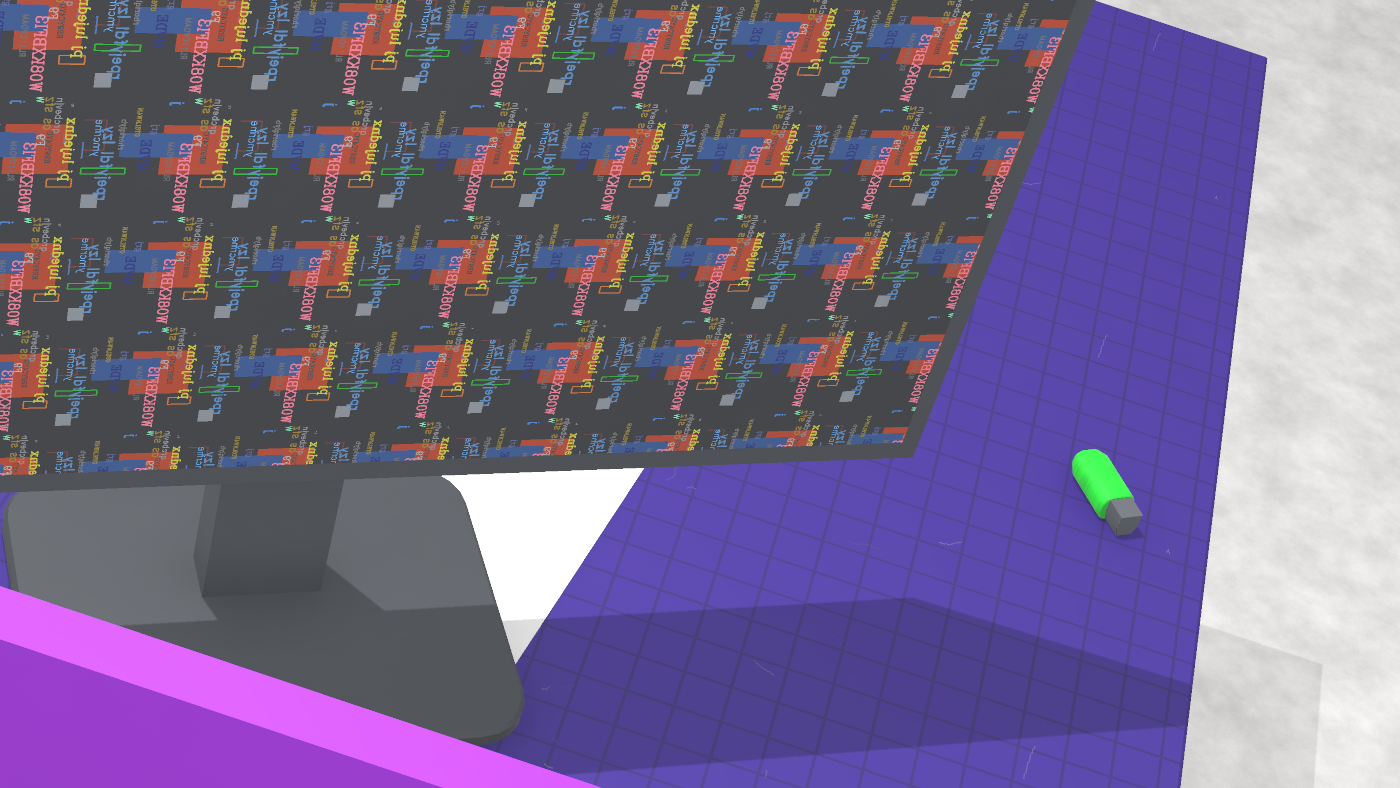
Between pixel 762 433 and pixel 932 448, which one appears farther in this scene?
pixel 932 448

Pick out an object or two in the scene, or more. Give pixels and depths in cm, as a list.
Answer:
- monitor [463, 287]: 117.4 cm

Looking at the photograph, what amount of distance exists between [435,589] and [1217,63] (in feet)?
2.482

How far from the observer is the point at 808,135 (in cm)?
116.8

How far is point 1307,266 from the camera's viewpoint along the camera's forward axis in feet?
10.083

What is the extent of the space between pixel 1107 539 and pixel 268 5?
60.7 cm

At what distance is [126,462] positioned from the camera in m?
1.191

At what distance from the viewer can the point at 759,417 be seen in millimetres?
1284

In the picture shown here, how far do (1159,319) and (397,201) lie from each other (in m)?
0.622

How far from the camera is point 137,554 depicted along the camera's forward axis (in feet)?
4.230

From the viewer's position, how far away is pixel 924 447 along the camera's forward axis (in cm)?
148.8

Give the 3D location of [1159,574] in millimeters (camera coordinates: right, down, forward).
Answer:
(238, 94, 1459)

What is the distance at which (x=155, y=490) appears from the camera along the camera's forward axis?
1.321 meters

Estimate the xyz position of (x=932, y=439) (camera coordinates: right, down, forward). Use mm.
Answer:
(124, 24, 1494)

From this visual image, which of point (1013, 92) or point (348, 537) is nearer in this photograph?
point (1013, 92)

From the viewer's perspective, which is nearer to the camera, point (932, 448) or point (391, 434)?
point (391, 434)

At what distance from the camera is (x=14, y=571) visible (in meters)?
1.265

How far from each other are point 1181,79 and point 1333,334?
124.8cm
